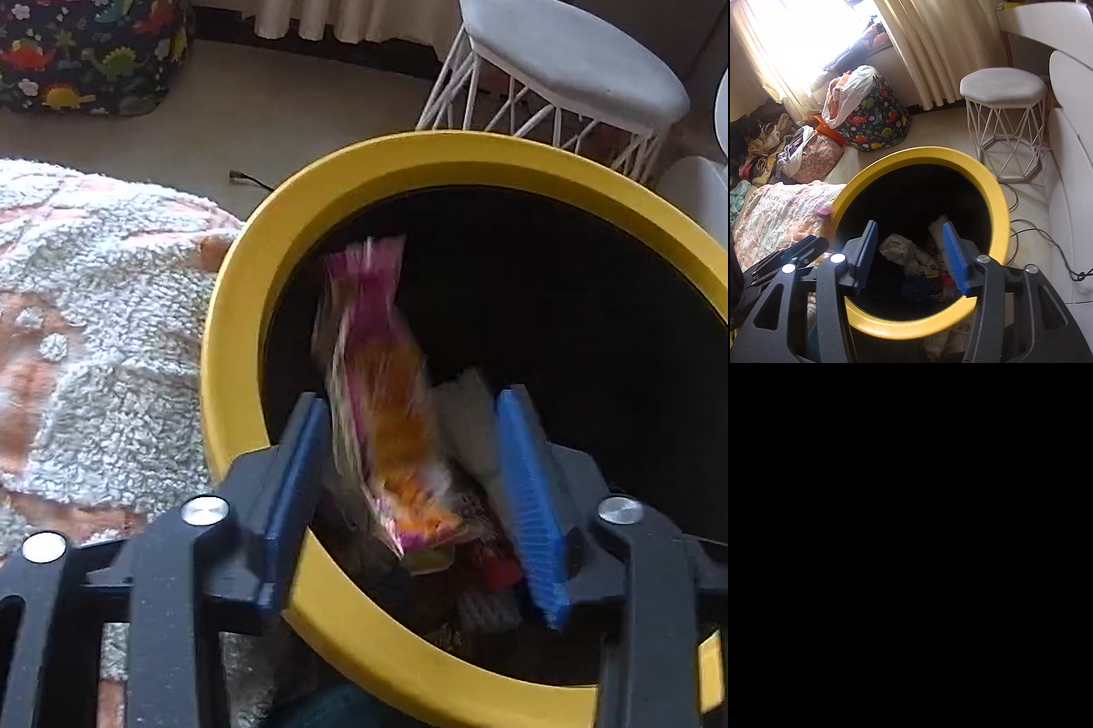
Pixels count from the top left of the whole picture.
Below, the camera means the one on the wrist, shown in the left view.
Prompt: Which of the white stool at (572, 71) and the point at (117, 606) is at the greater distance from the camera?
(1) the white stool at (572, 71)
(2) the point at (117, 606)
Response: (1) the white stool at (572, 71)

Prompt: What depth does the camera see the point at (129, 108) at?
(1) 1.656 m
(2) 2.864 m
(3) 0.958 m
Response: (3) 0.958 m

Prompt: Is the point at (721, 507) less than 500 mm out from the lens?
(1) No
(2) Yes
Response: (2) Yes

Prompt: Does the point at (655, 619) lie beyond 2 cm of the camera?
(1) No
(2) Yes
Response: (2) Yes

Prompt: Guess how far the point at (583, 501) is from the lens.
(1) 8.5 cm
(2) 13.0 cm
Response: (1) 8.5 cm

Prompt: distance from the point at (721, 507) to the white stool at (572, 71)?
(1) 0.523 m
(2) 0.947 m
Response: (1) 0.523 m

